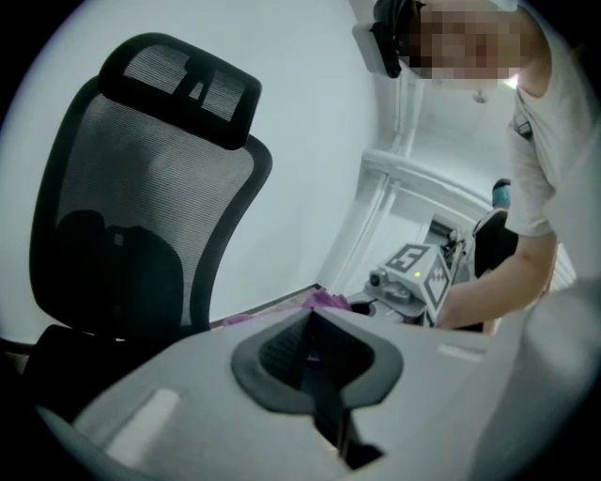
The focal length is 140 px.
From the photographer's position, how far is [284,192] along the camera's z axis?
0.947 m

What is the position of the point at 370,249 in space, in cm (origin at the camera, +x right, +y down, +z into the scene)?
(98.6, 15.6, 195.1)

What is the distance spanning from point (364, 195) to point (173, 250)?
7.860 feet

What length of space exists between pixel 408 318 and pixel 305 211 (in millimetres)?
1179

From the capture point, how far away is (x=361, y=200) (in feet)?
7.052

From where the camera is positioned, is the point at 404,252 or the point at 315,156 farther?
the point at 315,156

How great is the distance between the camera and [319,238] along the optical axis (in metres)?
1.707

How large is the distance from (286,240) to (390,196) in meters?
1.672

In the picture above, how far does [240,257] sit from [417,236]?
7.661 feet

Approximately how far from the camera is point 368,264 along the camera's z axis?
2065mm

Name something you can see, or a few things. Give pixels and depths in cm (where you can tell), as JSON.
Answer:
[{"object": "cloth", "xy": [329, 299], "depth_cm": 18.0}, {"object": "black mesh office chair", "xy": [141, 187]}]

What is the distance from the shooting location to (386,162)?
5.272ft

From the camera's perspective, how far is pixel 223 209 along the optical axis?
0.964ft

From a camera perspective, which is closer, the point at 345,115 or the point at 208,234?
the point at 208,234

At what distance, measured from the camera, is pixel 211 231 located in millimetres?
281

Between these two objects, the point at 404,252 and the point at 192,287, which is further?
the point at 192,287

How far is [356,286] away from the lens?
210.8cm

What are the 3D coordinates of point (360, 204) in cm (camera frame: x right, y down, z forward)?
(91.7, -55.8, 214.9)
